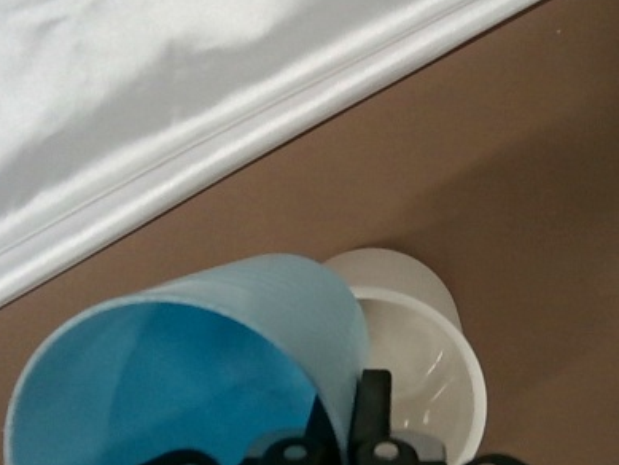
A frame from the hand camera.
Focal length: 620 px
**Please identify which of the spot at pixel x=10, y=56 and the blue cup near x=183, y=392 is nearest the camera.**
the blue cup near x=183, y=392

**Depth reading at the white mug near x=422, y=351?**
0.302 meters

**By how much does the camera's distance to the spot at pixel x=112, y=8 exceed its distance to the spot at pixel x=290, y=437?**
0.172 meters

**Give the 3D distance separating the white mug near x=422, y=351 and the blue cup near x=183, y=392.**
0.141 meters

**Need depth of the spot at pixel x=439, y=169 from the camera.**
0.294 meters

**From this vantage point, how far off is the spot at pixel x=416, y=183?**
0.298 meters

